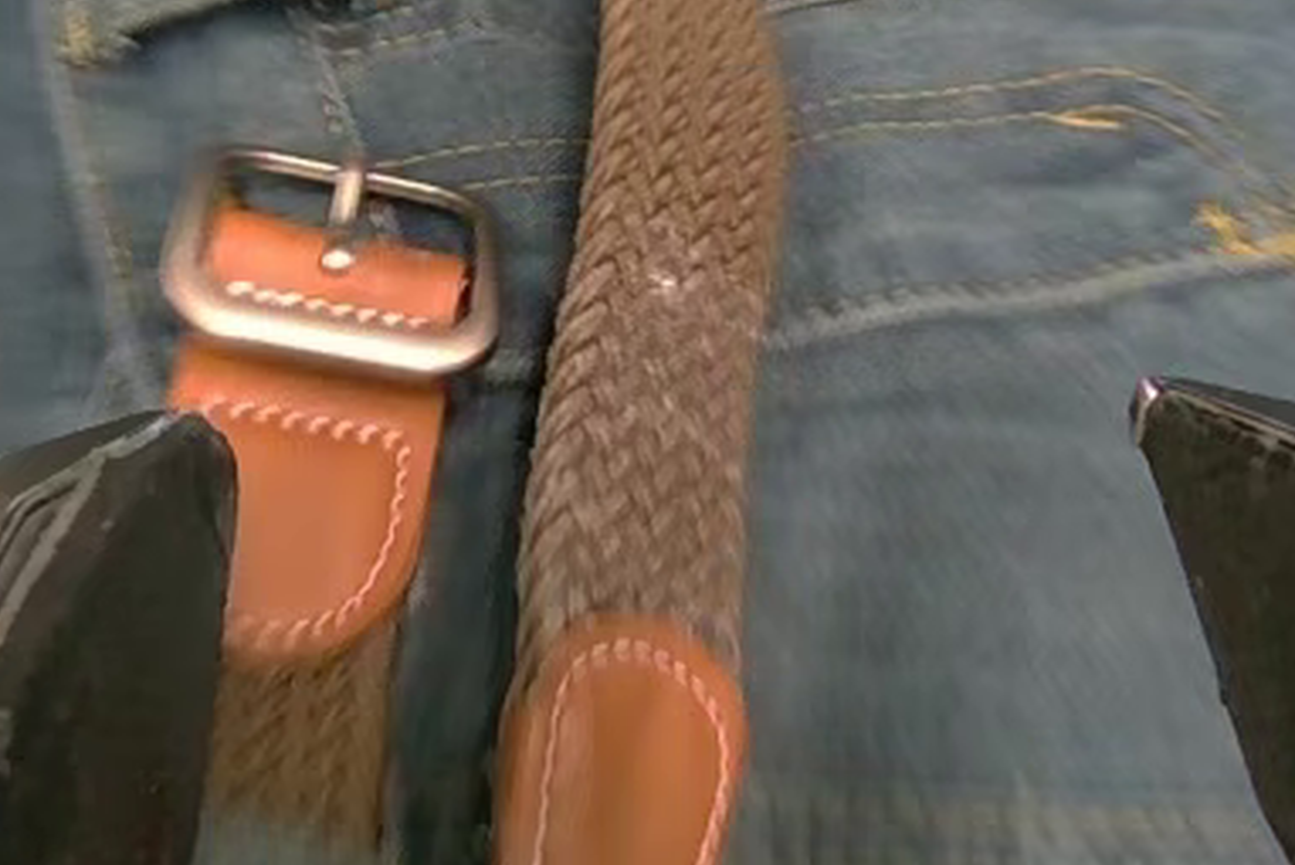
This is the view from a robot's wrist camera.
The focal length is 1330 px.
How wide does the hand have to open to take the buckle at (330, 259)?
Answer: 3.7 cm
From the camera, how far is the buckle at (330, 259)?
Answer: 14.8 cm
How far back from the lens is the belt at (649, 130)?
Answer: 15.3 cm
